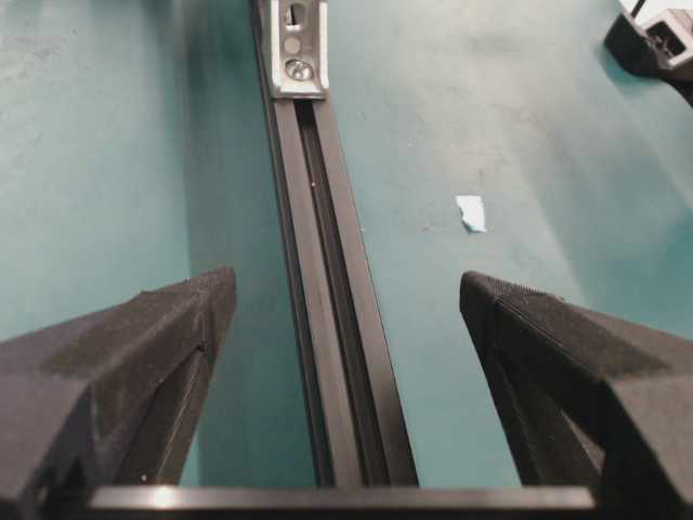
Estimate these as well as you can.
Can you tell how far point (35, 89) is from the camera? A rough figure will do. The camera is 0.26 meters from point (35, 89).
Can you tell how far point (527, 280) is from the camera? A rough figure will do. The camera is 0.25 meters from point (527, 280).
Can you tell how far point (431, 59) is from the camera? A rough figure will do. The camera is 0.32 meters from point (431, 59).
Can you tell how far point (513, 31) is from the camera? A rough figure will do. The camera is 0.35 meters from point (513, 31).
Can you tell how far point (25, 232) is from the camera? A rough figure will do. The camera is 0.22 meters from point (25, 232).
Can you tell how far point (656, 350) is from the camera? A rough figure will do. The camera is 0.10 meters from point (656, 350).
